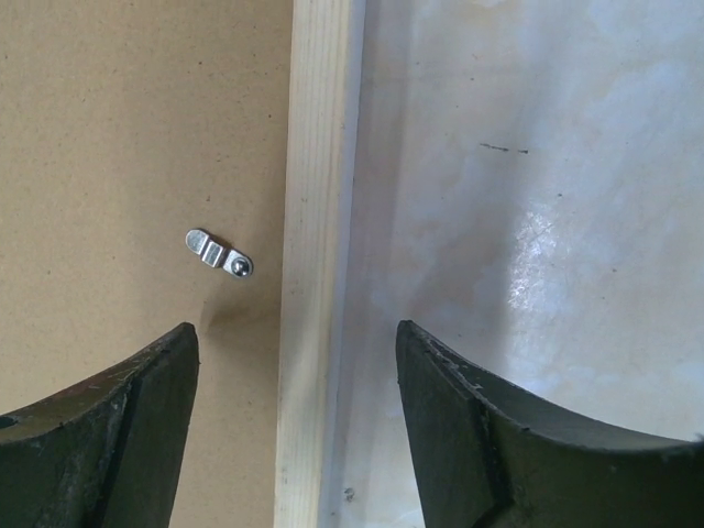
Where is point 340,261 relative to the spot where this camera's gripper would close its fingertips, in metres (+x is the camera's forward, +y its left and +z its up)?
(0.002, -0.014, 0.022)

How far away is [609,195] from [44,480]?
0.141 metres

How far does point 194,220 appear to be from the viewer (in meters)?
0.153

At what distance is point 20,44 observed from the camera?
0.481ft

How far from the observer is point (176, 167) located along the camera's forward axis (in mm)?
149

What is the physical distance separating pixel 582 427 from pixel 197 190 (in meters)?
0.123

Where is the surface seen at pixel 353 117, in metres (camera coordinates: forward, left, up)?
(0.138, 0.000, 0.042)

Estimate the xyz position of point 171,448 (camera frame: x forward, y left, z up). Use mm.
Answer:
(113, 45, -45)

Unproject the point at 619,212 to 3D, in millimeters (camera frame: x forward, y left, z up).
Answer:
(135, -72, 14)

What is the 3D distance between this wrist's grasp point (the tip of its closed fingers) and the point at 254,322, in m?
0.019

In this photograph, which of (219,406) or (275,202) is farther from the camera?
(219,406)

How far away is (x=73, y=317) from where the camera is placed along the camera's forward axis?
0.550 feet

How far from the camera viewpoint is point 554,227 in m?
0.139

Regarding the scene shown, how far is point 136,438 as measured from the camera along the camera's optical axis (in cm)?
8.9

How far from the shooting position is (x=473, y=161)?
0.451 feet

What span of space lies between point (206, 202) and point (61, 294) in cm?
7.0

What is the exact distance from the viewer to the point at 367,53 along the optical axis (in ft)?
0.441

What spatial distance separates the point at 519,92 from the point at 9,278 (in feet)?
0.605

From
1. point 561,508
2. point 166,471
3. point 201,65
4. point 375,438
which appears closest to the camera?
point 561,508

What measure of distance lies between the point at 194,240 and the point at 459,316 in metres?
0.088

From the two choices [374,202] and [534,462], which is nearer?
[534,462]

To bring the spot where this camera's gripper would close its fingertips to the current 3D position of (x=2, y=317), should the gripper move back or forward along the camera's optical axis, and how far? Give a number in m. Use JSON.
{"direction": "forward", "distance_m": 0.023}

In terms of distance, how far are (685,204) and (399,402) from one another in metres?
0.098

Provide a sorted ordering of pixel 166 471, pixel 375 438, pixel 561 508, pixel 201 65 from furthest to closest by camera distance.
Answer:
pixel 375 438, pixel 201 65, pixel 166 471, pixel 561 508

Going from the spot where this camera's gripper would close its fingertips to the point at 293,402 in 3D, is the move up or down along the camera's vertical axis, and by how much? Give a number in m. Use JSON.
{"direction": "down", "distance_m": 0.026}

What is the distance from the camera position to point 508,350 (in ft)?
0.490

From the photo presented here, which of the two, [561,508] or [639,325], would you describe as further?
[639,325]
